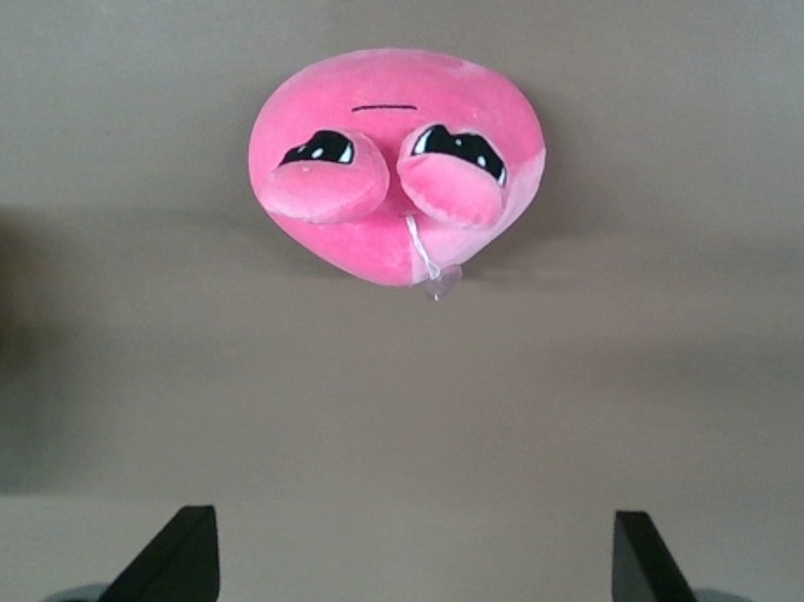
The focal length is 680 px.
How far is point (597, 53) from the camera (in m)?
0.482
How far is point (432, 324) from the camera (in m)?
0.540
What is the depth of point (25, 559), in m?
0.613
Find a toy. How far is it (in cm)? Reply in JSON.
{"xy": [399, 157], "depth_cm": 33.3}
